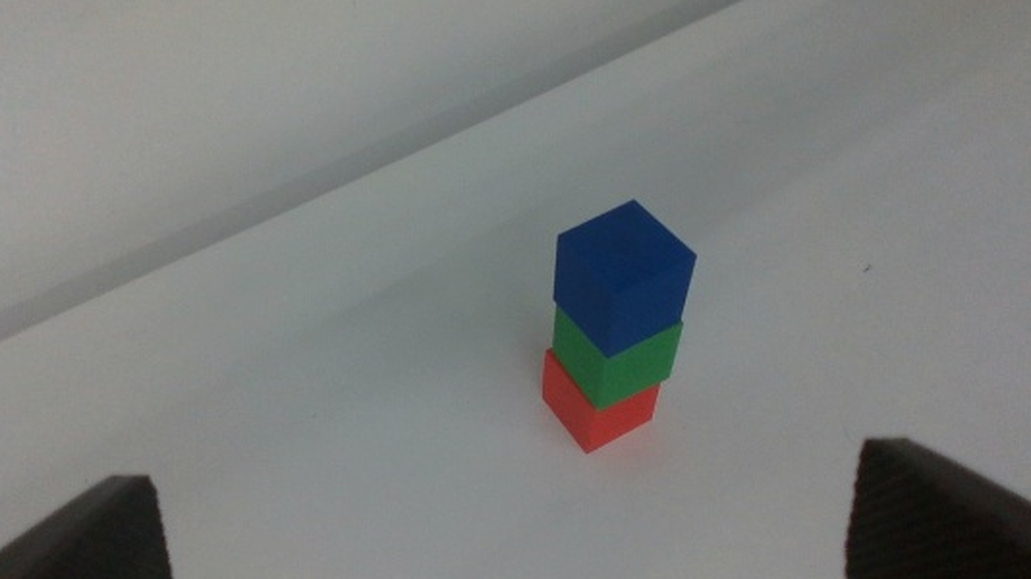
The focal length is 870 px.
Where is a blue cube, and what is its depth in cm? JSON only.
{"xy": [626, 261], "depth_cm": 42.1}
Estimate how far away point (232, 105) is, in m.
0.659
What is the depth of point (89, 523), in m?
0.100
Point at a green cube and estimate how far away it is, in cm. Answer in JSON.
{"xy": [613, 377], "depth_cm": 46.4}
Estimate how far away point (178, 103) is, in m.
0.633
